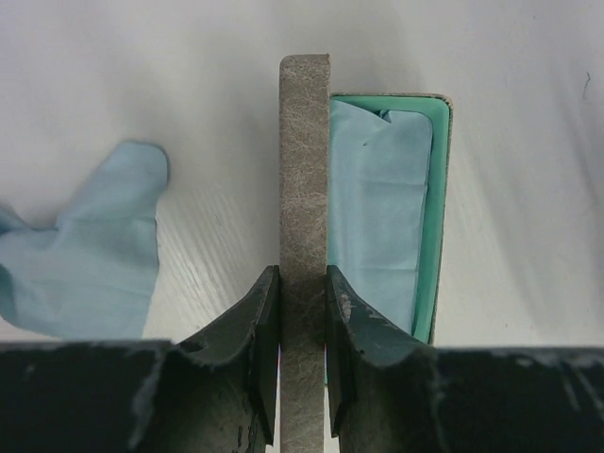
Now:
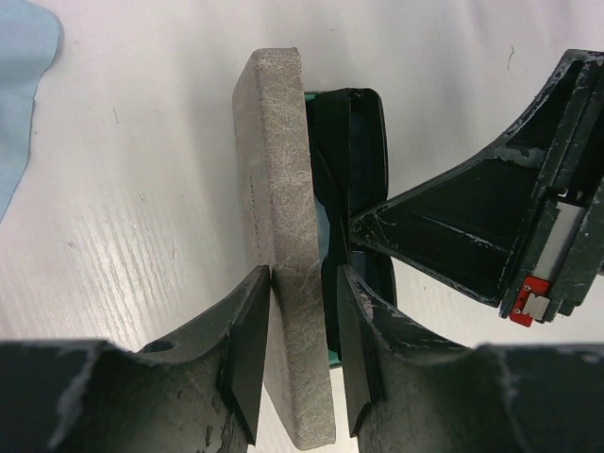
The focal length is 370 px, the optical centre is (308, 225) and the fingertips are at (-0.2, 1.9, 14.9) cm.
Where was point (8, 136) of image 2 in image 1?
[142, 255]
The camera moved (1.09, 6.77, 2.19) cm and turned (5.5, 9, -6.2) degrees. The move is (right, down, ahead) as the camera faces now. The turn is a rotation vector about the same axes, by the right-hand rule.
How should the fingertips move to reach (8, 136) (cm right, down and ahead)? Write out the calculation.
In image 1: (142, 255)
Lens distortion: small
With the camera's turn undone = (142, 255) rotated by (-5.5, -9, 6.2) degrees = (59, 272)
Shift in y = 272 - 136 = 136 px
Pixels from centre = 272 - 225 = 47 px
Depth = (focal length * move down - pixels from centre * move ahead) / shift = (370 * 6.77 - 47 * 2.19) / 136 = (2504.9 - 102.93) / 136 = 2401.97 / 136 = 17.7 cm
Right of the camera: about -14.6 cm
Down from the camera: about -4.3 cm
From the fingertips = (right, down, depth) - fingertips = (-14.6, -4.3, 17.7) - (-0.2, 1.9, 14.9) = (-14.4, -6.2, 2.8) cm
Is that point where the fingertips would close? no
